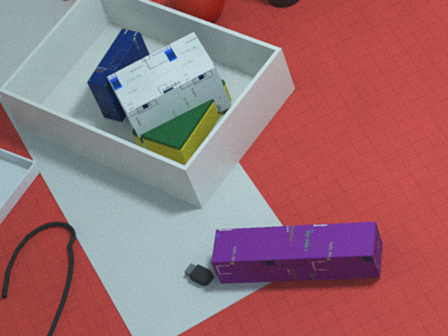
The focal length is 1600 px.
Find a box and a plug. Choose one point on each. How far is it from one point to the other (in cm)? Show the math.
Box: pixel (168, 85), depth ≈ 190.6 cm
Plug: pixel (199, 274), depth ≈ 181.6 cm
Difference across the image ≈ 22.3 cm
Depth difference = 190.6 - 181.6 = 9.0 cm
Distance = sqrt(difference across the image^2 + depth difference^2) = sqrt(22.3^2 + 9.0^2) = 24.0 cm
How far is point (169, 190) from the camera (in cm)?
190.7
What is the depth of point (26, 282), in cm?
188.9
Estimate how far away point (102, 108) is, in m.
1.994
